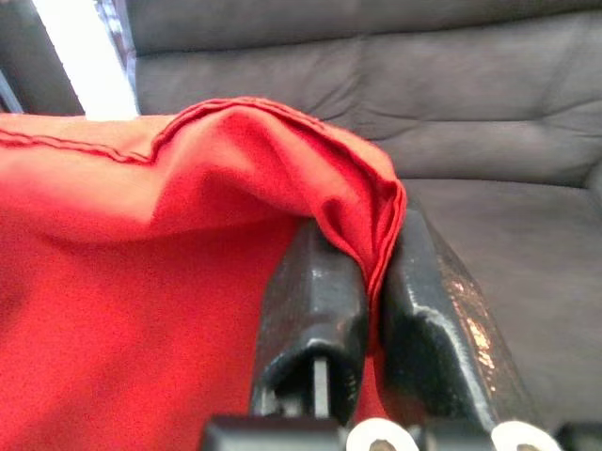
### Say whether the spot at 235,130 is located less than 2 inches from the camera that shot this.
no

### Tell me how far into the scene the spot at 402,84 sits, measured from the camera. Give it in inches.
32.3 inches

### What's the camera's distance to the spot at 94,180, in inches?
3.2 inches

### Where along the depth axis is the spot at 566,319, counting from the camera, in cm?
45.2 centimeters

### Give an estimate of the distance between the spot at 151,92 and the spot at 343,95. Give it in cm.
51.4 centimeters

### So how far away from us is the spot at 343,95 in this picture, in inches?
34.4 inches

